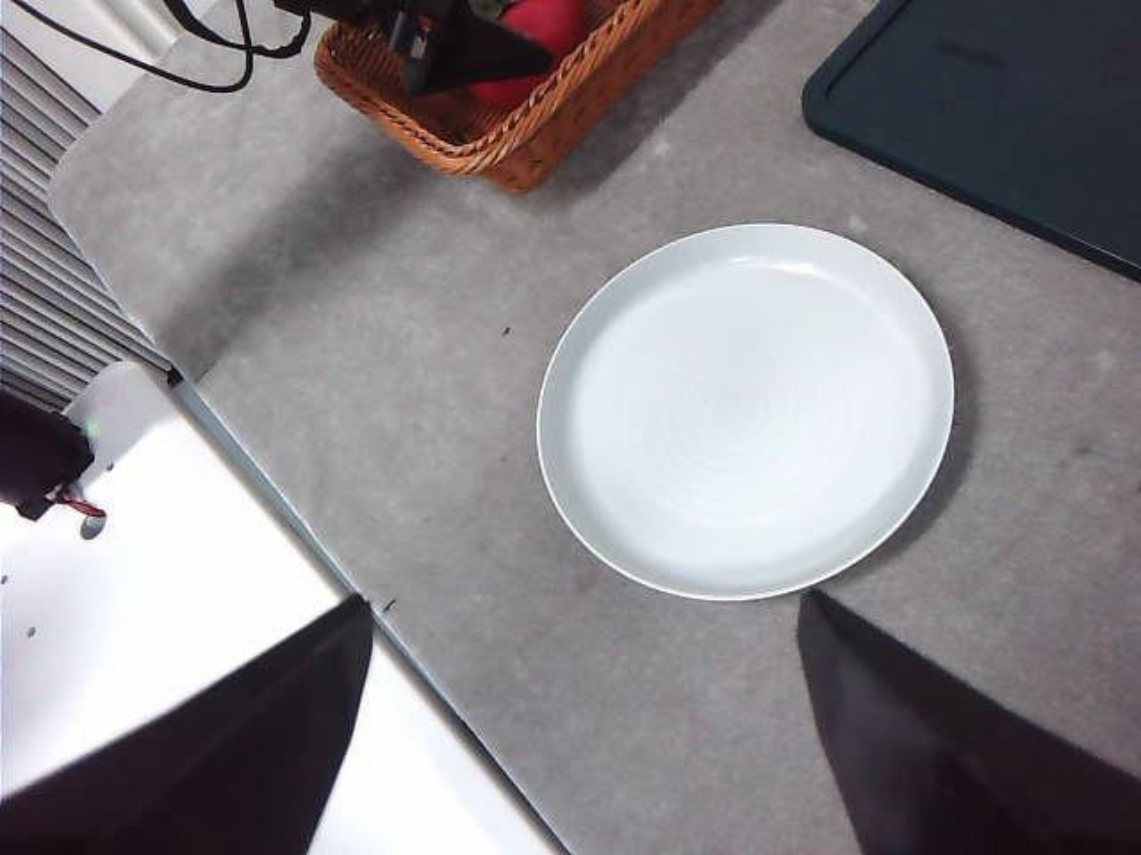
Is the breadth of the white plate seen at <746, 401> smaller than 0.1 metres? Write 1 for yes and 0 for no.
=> 0
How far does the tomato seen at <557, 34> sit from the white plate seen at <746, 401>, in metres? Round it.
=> Roughly 0.23 metres.
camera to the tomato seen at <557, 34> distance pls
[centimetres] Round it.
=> Its depth is about 44 centimetres.
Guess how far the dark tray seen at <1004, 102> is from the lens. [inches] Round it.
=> Around 15 inches.
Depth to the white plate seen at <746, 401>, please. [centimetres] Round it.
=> 37 centimetres, roughly.
